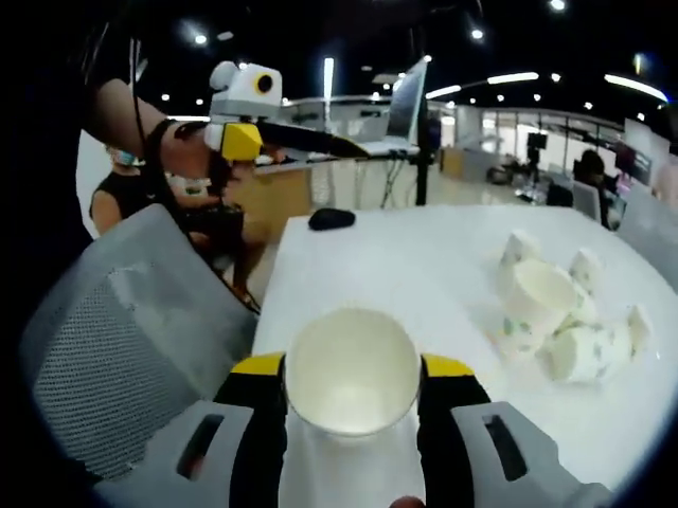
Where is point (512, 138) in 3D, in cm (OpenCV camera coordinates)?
(395.1, -291.7, 384.6)

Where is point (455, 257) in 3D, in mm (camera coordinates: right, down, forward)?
(168, 1, 334)

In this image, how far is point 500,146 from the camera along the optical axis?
13.639ft

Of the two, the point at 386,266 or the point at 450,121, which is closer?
the point at 386,266

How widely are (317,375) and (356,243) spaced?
1.017 feet

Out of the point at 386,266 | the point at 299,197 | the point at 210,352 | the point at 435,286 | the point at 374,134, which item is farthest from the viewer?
the point at 374,134

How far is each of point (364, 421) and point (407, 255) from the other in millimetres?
296

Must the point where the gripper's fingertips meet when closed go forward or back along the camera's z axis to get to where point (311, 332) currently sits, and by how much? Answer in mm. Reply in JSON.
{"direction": "back", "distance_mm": 20}

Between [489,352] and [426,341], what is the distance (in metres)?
0.069

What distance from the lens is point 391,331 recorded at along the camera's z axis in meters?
0.113

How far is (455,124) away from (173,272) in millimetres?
6219

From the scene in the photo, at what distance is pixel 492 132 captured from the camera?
413.7 cm

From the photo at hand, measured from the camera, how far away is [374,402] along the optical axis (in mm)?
77

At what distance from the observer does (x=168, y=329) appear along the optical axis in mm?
153

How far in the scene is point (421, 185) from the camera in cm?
67.0

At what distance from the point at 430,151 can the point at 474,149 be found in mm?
4935

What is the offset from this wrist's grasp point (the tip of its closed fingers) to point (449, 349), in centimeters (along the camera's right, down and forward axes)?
(8.4, 3.4, 6.1)

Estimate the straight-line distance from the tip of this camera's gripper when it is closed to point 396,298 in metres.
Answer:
0.140

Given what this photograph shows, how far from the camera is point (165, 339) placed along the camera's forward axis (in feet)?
0.475

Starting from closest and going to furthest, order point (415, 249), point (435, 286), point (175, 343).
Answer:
point (175, 343)
point (435, 286)
point (415, 249)

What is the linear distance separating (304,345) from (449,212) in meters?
0.526

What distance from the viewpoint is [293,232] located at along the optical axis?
0.445 m

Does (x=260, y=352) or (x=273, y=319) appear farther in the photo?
(x=273, y=319)

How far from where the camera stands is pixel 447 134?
4720mm

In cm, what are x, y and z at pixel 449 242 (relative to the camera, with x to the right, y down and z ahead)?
(18.0, -2.6, 37.9)

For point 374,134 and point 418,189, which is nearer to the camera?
point 418,189

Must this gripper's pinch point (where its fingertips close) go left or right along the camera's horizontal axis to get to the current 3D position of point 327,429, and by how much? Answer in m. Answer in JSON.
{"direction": "left", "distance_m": 0.020}
